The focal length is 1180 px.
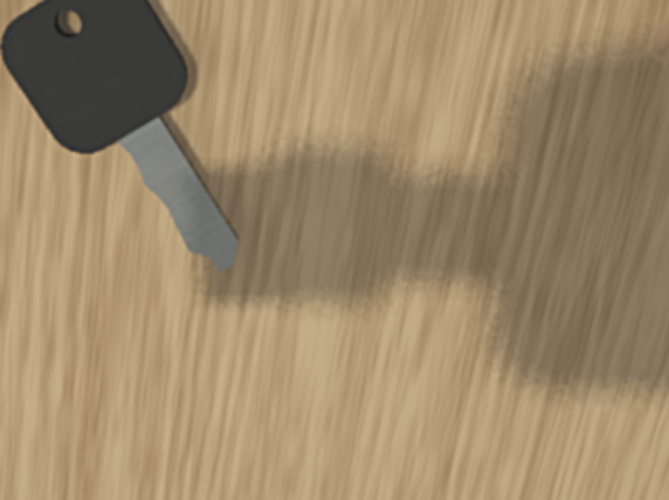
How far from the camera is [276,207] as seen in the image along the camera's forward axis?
0.190 meters

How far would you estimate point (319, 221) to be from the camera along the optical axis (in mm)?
191

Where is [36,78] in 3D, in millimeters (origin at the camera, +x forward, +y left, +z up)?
(178, 45, 26)

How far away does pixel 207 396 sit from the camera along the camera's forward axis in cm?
20.0

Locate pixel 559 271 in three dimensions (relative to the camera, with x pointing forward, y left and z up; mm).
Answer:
(195, -37, -4)

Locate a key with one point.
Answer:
(115, 92)

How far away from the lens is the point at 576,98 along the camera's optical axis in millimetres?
185

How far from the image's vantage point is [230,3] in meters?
0.179

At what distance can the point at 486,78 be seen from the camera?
184 millimetres

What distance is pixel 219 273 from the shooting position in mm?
193

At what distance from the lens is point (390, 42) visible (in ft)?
0.596
